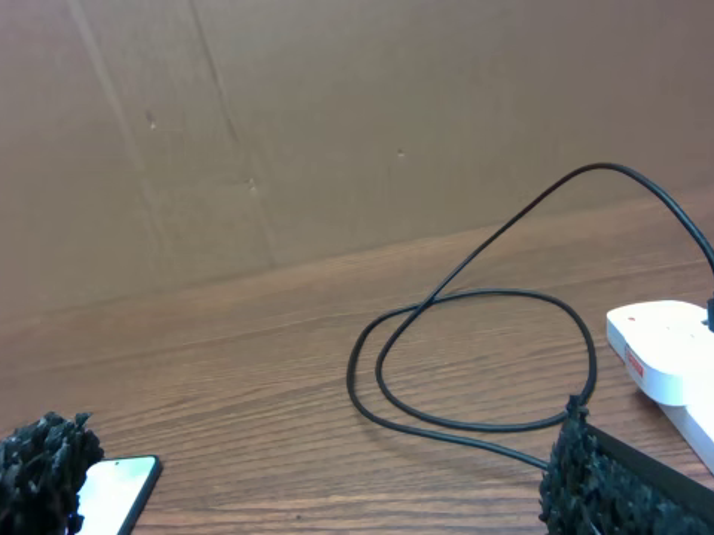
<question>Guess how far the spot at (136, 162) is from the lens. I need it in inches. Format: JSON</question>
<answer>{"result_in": 24.0}</answer>
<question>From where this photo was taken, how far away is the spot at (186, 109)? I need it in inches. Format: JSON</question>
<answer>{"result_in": 22.8}</answer>
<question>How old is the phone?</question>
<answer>Can't tell from the photo.</answer>
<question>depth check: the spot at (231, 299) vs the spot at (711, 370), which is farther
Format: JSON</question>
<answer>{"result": "spot at (231, 299)"}</answer>
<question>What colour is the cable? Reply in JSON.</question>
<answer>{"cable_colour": "black"}</answer>
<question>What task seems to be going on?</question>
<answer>Perhaps handling or plugging in a cable.</answer>
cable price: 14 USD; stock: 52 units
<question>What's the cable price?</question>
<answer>The cable price is 14 USD.</answer>
